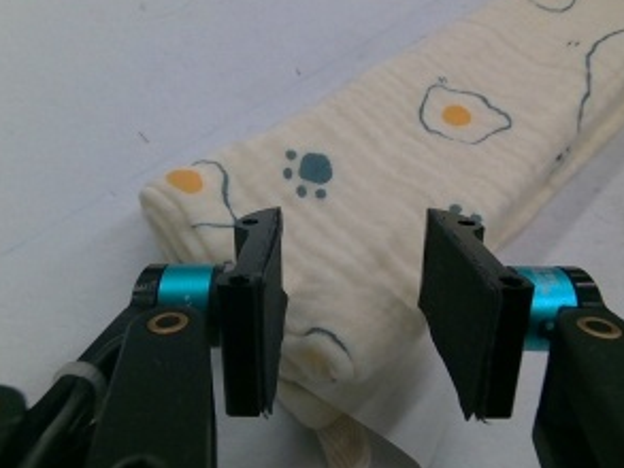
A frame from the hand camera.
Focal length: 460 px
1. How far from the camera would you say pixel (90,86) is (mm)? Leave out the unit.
162
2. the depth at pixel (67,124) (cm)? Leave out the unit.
15.2
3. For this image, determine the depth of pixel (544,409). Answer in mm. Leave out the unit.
72
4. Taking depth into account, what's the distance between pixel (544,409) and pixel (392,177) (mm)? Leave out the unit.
75
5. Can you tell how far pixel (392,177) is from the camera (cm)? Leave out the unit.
13.1
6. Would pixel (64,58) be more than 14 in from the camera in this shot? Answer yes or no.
No.
